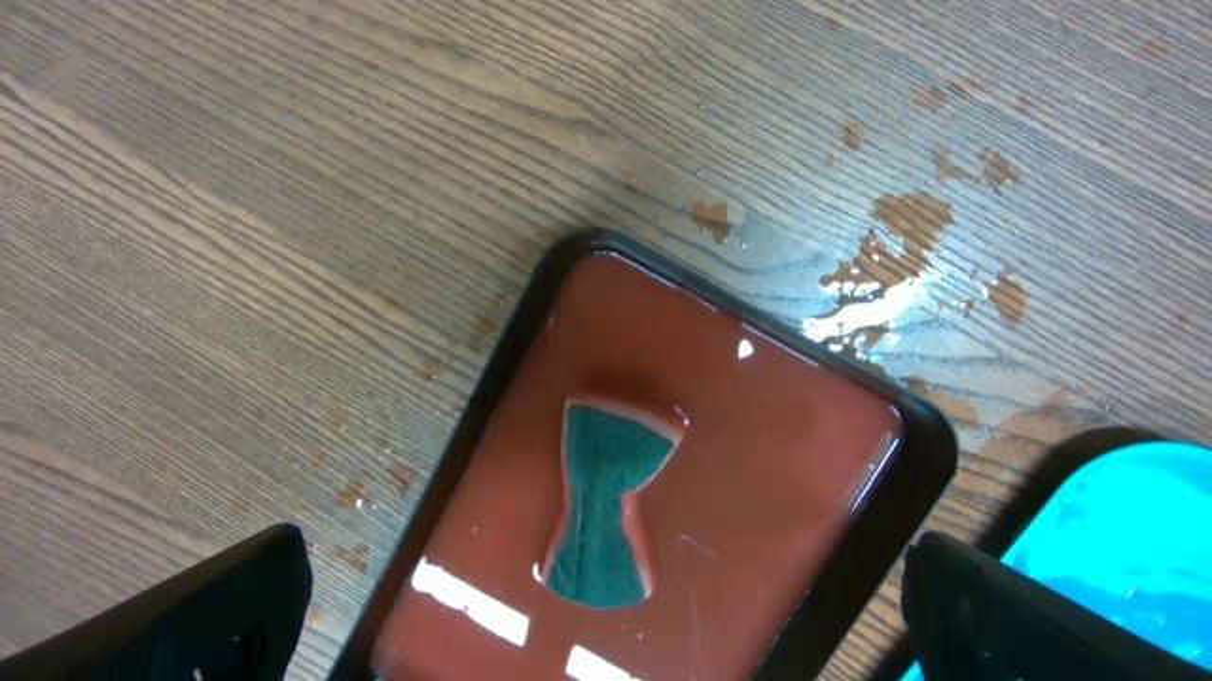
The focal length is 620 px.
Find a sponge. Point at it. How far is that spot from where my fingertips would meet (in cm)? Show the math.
Where the fingertips would meet: at (602, 559), depth ≈ 9.5 cm
Sponge: at (620, 437), depth ≈ 26.4 cm
Ahead = object depth − fingertip depth = 26.4 − 9.5 = 16.9 cm
Right of the fingertips ≈ 0.6 cm
Down from the fingertips ≈ 0.7 cm
Distance = √(ahead² + right² + down²) = √(16.9² + 0.6² + 0.7²) = 16.9 cm
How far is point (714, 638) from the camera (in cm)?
30.1
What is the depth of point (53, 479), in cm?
32.5
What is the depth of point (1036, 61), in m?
0.260
